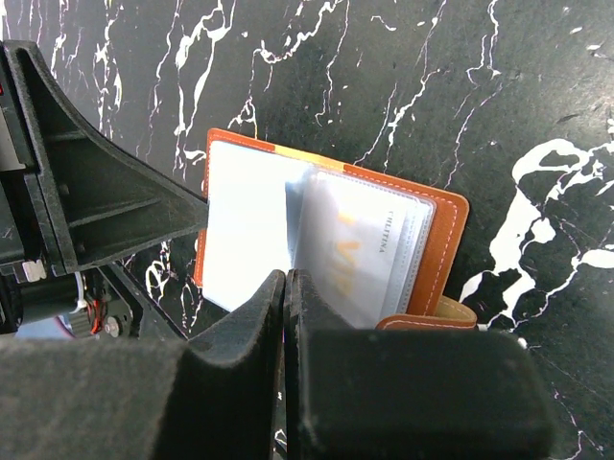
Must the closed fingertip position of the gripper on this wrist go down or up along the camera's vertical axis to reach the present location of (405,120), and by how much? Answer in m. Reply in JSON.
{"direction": "up", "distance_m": 0.064}

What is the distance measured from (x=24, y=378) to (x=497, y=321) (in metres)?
0.150

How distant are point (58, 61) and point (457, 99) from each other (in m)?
0.379

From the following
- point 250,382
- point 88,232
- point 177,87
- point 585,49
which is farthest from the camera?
point 177,87

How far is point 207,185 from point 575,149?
0.191 meters

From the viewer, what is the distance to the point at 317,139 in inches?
7.27

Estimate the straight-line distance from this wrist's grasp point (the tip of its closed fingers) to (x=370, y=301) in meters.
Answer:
0.039

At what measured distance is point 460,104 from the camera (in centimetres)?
14.3

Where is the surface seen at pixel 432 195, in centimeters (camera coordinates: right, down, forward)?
(5.0, -1.5, 15.0)

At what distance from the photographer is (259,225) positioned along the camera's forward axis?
200 mm

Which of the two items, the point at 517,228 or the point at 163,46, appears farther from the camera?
the point at 163,46

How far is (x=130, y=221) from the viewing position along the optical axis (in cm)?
19.5

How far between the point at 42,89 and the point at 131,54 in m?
0.142

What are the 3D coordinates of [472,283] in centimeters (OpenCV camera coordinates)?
(6.5, 2.0, 14.8)

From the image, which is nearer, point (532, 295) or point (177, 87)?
point (532, 295)

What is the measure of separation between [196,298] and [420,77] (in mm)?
201

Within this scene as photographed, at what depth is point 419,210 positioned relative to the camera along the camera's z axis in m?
0.144

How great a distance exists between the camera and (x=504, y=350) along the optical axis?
34mm

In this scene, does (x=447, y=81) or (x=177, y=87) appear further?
(x=177, y=87)

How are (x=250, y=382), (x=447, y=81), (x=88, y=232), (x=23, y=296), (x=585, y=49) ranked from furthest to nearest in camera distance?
(x=23, y=296)
(x=88, y=232)
(x=447, y=81)
(x=585, y=49)
(x=250, y=382)

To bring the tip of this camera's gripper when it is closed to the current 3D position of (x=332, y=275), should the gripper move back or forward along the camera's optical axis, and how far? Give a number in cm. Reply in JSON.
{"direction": "forward", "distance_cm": 2.2}

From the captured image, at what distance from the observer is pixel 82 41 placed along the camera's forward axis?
0.320 meters

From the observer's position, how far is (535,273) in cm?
13.4

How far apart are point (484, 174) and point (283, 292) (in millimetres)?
88

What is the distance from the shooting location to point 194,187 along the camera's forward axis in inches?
9.84

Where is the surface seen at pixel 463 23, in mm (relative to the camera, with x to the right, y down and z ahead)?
(58, -78, 138)

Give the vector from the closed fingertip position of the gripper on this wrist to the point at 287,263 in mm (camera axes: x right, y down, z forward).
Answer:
(-2, -2, 42)
